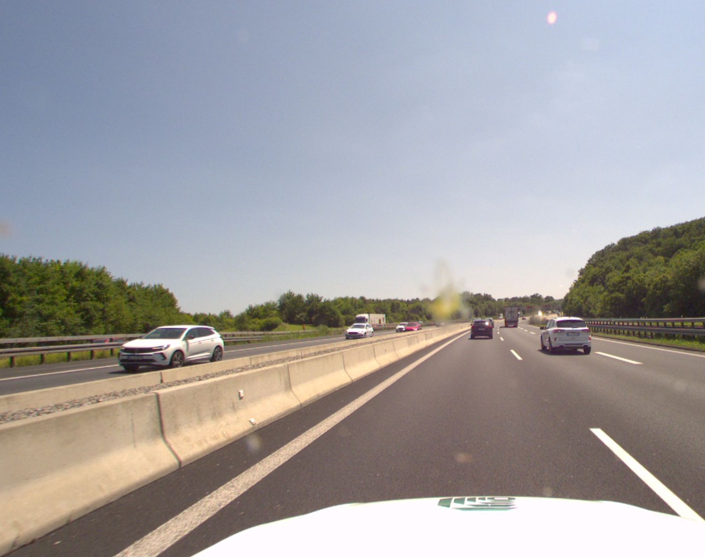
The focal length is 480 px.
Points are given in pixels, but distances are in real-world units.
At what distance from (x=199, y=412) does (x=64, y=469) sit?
1.93 meters

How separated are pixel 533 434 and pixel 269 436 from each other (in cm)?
361

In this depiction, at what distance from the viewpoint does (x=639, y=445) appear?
484cm

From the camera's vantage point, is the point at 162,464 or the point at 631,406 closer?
the point at 162,464

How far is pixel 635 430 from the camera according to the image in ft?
18.4

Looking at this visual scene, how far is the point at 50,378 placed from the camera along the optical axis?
58.1ft

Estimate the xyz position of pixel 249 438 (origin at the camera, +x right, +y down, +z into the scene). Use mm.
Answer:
(-1281, 2118, 6746)

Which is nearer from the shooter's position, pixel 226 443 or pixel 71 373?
pixel 226 443

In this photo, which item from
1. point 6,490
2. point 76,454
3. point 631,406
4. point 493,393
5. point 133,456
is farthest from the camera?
point 493,393

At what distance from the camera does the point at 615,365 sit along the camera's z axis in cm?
1385

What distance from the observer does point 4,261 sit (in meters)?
61.3

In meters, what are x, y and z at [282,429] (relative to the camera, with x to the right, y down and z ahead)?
(-0.92, 2.15, 7.20)

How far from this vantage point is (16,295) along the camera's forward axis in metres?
62.9

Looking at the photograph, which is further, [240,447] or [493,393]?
[493,393]

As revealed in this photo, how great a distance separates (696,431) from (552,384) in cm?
478

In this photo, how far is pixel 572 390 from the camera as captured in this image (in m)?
9.09

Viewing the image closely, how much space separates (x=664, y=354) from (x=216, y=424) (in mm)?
18200

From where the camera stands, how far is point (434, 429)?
641 centimetres

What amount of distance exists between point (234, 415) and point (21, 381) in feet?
40.7

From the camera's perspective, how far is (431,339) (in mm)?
31297

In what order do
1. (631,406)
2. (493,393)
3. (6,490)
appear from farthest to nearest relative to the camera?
(493,393) → (631,406) → (6,490)

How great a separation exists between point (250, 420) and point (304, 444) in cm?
135

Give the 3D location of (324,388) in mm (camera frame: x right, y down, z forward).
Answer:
(-484, 2268, 10256)
